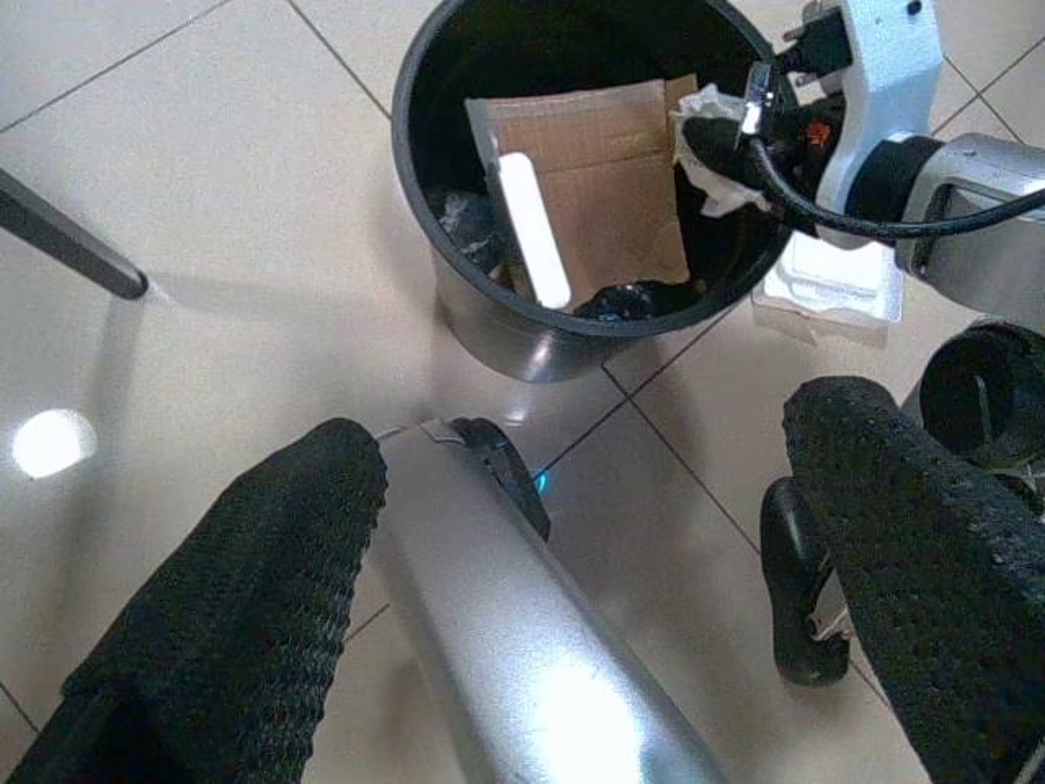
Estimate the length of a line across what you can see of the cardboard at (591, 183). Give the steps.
Physical span: about 14.4 cm
Opposite edges: (581, 92), (603, 287)
Span in the image = sqrt((603 - 581)^2 + (287 - 92)^2) = 196 px
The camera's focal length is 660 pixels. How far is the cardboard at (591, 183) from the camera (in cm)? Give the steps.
Depth = focal length * physical span / span in the image = 660 * 14.4 / 196 = 48.5 cm
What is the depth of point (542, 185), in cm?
47.3
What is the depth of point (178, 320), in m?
0.604
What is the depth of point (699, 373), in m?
0.670
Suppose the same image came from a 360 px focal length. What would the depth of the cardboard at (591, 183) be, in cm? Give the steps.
Depth = focal length * physical span / span in the image = 360 * 14.4 / 196 = 26.4 cm
